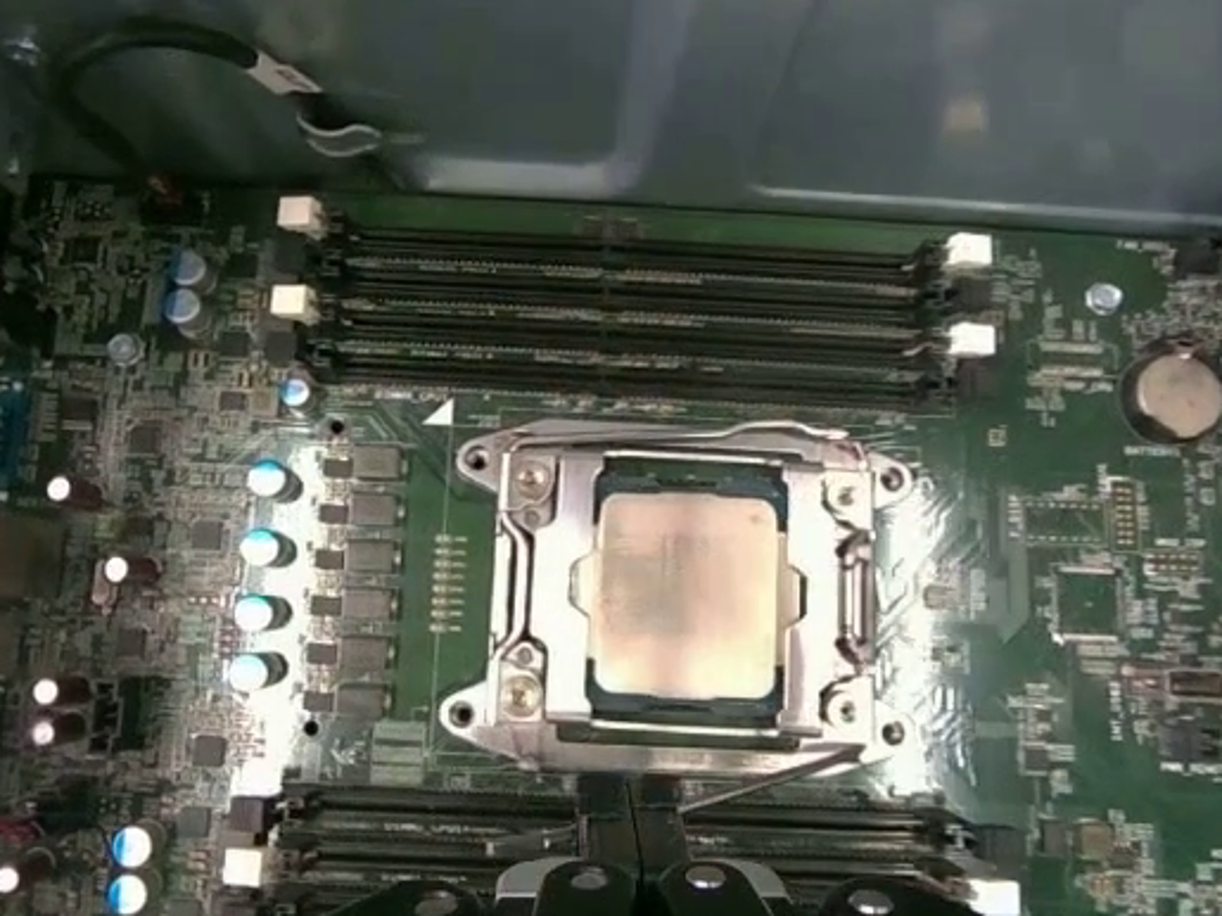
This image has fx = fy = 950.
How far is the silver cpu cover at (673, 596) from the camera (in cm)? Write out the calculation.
Actual span ≈ 8.3 cm
Edge pixels: (493, 592), (877, 602)
Span in pixels = √((877 - 493)² + (602 - 592)²) = 384 px
Depth = focal length × actual span / span in pixels = 950 × 8.3 / 384 = 20.5 cm
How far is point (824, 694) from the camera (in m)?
0.201
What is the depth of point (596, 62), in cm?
17.5
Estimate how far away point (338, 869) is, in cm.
19.3
